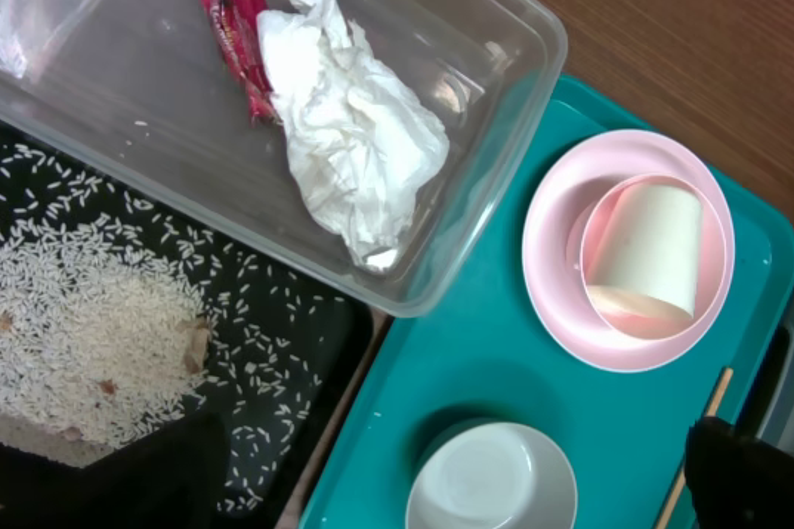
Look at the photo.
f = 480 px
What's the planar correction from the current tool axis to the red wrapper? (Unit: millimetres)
Left: 125 mm, up: 71 mm.
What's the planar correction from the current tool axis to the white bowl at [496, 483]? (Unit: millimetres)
Right: 28 mm, down: 240 mm.
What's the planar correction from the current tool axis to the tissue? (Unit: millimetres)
Left: 57 mm, up: 11 mm.
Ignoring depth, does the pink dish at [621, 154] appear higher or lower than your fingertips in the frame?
Higher.
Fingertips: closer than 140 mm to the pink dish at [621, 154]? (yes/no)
No.
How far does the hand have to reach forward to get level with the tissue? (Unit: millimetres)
Approximately 230 mm.
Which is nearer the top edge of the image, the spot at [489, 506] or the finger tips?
The finger tips.
